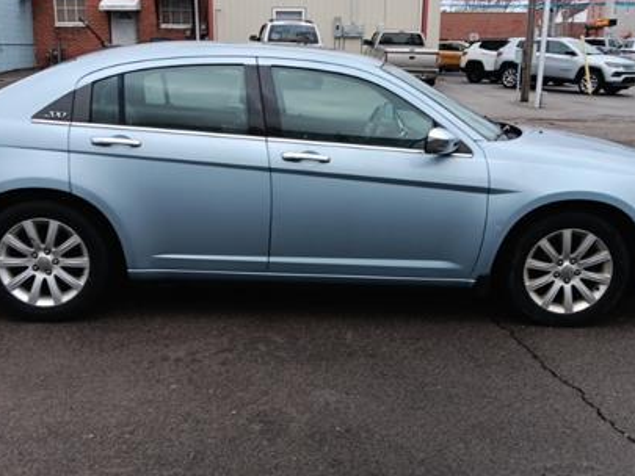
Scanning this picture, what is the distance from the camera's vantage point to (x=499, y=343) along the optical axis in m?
4.79

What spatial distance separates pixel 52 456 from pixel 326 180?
219cm

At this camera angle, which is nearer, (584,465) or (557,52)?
(584,465)

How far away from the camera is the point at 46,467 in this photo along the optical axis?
3.30 metres

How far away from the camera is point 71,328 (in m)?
4.89

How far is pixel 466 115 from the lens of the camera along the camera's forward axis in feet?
17.6

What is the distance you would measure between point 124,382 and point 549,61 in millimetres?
25007

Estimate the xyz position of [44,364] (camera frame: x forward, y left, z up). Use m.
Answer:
(4.35, 1.42, -0.66)

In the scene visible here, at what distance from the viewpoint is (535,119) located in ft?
58.3

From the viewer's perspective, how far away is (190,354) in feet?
14.8

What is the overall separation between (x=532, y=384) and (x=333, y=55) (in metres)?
2.34

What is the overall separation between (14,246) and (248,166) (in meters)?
1.45

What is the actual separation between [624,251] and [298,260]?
194 centimetres

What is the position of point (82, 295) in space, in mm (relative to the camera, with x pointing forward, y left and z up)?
(4908, 1383, -336)

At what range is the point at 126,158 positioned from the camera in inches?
188

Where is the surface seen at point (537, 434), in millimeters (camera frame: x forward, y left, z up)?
(3690, -964, -865)

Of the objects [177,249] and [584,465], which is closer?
[584,465]

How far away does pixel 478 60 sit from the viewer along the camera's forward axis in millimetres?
31079

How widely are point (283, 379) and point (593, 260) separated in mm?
2060

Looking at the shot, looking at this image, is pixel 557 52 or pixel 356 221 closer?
pixel 356 221

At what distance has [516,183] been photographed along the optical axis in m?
4.88

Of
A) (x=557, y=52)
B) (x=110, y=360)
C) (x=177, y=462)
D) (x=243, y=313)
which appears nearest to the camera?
(x=177, y=462)

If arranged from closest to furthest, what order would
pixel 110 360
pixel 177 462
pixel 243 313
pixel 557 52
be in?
pixel 177 462 < pixel 110 360 < pixel 243 313 < pixel 557 52
